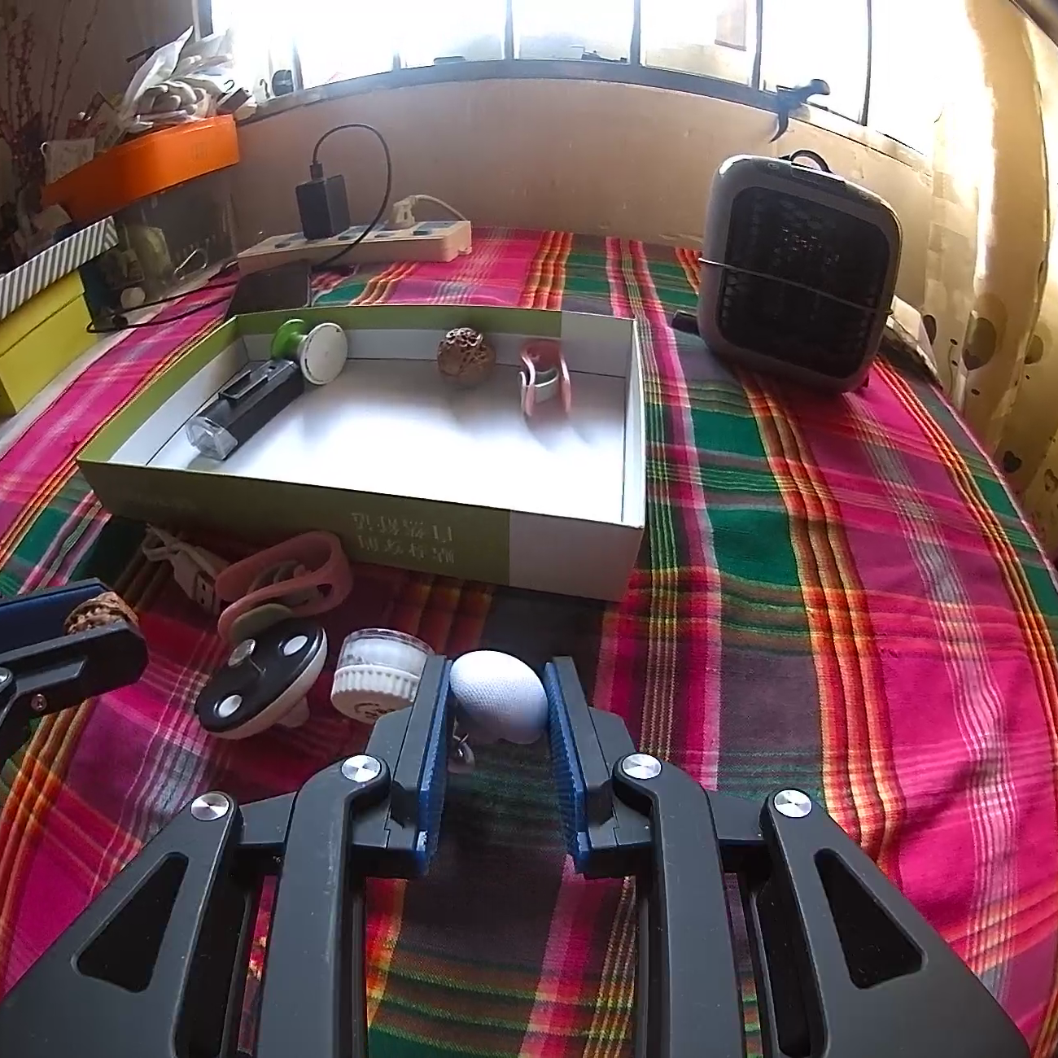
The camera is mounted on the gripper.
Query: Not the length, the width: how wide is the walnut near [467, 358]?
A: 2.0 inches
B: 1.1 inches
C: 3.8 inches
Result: B
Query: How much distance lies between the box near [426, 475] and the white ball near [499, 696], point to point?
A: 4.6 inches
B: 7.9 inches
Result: A
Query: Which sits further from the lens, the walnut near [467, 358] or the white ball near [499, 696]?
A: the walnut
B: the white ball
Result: A
